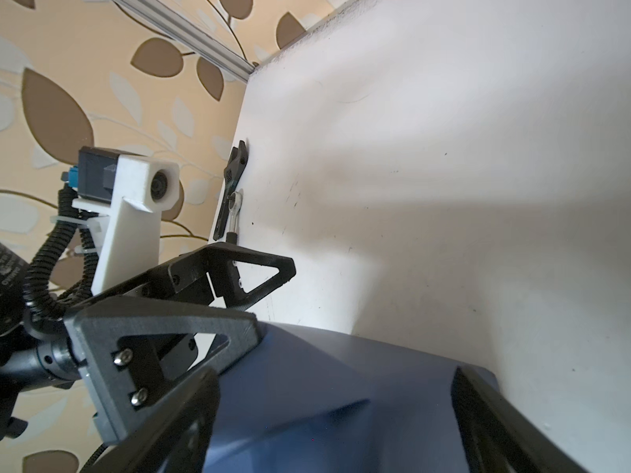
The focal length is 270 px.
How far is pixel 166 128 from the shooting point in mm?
615

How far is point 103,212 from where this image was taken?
176 mm

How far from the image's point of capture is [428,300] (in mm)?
204

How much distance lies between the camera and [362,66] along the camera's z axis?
1.052 feet

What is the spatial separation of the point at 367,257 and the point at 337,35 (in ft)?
1.042

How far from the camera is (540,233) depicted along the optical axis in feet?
0.510

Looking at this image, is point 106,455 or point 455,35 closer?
point 106,455

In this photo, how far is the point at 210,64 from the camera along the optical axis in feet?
2.124

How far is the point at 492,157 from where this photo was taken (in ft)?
0.608

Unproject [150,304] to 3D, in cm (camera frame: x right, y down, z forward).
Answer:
(-8.6, 3.3, 14.7)

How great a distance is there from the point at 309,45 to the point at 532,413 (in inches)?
20.15

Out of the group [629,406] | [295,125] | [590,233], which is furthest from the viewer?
[295,125]

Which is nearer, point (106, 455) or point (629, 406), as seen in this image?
point (106, 455)

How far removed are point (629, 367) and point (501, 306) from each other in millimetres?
59

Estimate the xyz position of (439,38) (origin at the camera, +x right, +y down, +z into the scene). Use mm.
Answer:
(120, -178, 239)

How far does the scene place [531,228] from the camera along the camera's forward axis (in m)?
0.160

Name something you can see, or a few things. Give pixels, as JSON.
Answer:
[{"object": "paper", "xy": [337, 389]}]

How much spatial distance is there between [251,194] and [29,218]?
397 millimetres
